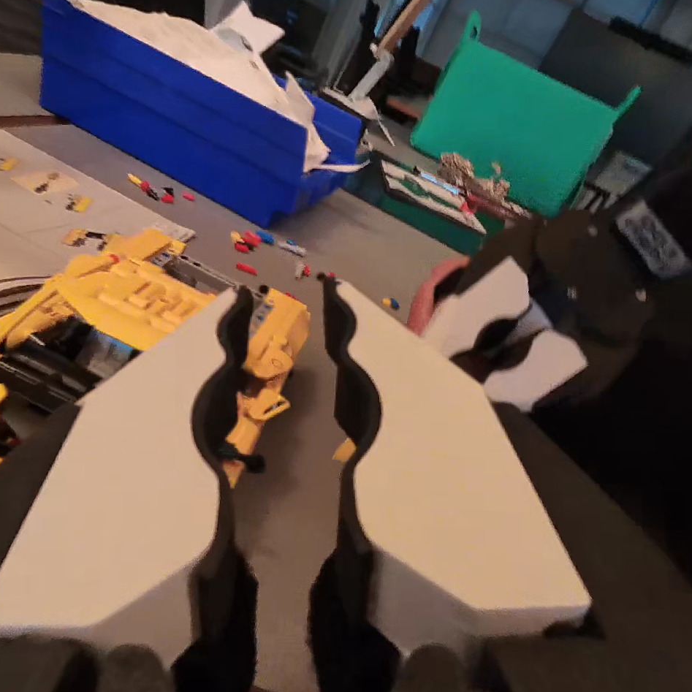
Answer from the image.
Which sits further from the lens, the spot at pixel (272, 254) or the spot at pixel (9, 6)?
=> the spot at pixel (9, 6)
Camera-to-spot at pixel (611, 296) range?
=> 311 mm
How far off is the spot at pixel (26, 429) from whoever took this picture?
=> 186 mm
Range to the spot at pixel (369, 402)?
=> 99 mm
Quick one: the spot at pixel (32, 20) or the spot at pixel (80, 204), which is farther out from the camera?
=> the spot at pixel (32, 20)
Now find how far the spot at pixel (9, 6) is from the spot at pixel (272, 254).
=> 4421 mm
